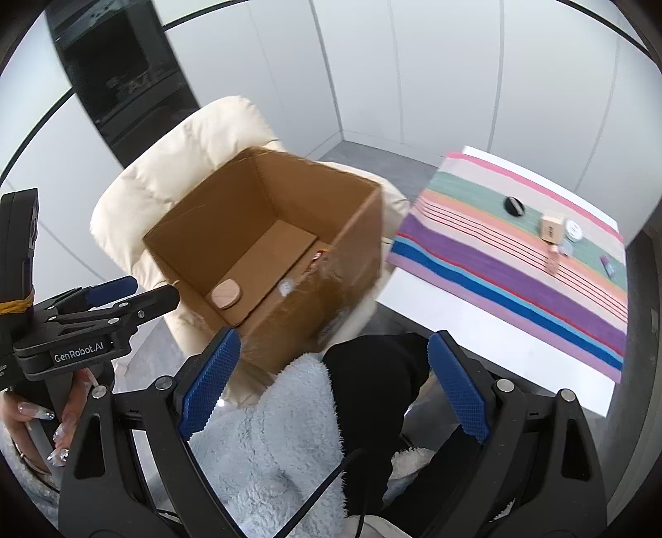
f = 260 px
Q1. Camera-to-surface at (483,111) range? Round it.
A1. about 80 cm

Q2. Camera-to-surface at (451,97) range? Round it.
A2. about 85 cm

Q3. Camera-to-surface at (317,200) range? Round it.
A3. about 44 cm

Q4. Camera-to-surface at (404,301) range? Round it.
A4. about 41 cm

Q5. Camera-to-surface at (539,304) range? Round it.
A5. about 34 cm

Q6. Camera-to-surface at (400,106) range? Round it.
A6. about 107 cm

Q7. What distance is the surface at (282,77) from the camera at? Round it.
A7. about 95 cm

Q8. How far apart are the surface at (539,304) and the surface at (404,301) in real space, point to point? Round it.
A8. about 26 cm

